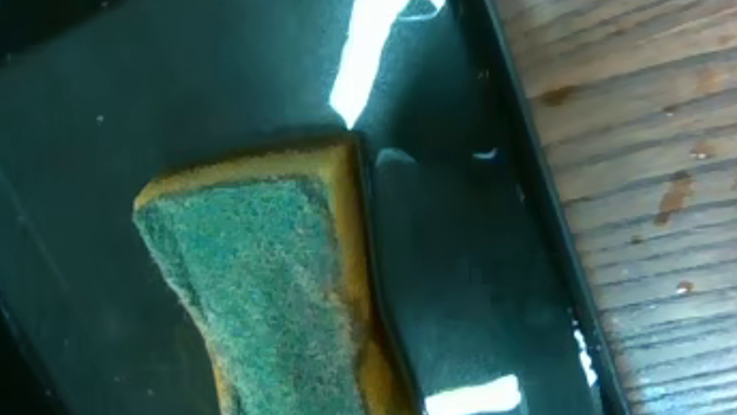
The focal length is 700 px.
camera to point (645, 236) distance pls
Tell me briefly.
About 184 millimeters from the camera.
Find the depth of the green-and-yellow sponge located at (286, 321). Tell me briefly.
Roughly 176 millimeters.
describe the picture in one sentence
A sponge with a green scouring side facing up lies in a shiny dark tray, next to a wood-grain surface with brown spots.
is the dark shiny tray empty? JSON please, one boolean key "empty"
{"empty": false}
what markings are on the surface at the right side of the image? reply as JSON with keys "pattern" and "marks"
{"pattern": "wood grain lines", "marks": "brown spots"}
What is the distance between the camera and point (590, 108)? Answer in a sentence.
I'd estimate 175 millimeters.
